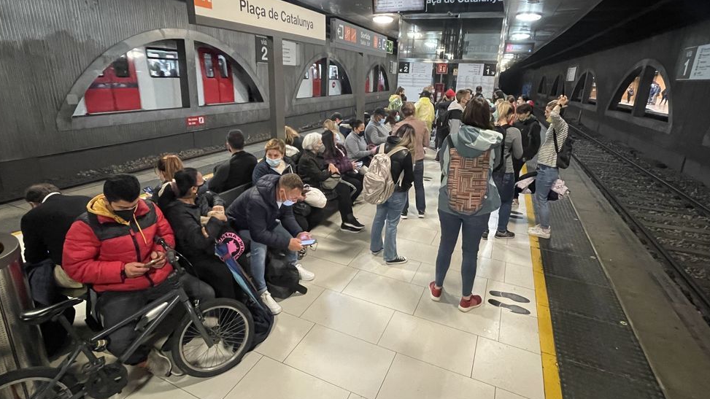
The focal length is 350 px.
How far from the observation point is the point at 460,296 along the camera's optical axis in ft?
12.3

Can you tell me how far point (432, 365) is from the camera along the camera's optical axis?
2.85 meters

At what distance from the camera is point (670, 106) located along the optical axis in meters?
9.38

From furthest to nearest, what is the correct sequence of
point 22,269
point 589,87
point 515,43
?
point 515,43
point 589,87
point 22,269

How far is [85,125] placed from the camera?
6460 millimetres

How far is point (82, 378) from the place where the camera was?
227 cm

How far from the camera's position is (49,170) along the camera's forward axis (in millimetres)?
6081

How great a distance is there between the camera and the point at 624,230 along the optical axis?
5.54 m

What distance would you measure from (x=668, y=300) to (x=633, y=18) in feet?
29.2

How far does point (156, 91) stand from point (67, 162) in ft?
8.73

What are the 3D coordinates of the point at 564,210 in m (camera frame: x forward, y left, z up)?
(6.18, -3.72, -0.18)

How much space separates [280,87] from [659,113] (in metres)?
13.1

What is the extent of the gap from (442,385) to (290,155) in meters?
3.44

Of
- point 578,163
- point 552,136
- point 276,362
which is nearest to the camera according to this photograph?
point 276,362

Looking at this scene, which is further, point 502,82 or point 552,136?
point 502,82

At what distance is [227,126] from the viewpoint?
981 centimetres

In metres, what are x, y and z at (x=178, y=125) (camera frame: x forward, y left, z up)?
(8.37, 4.26, 1.80)

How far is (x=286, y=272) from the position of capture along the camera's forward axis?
3624 millimetres

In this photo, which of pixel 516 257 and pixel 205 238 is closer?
pixel 205 238

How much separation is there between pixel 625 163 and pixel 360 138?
8630 mm

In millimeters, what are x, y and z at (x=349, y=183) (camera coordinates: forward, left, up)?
(5183, 87, 251)

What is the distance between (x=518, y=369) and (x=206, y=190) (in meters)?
3.37
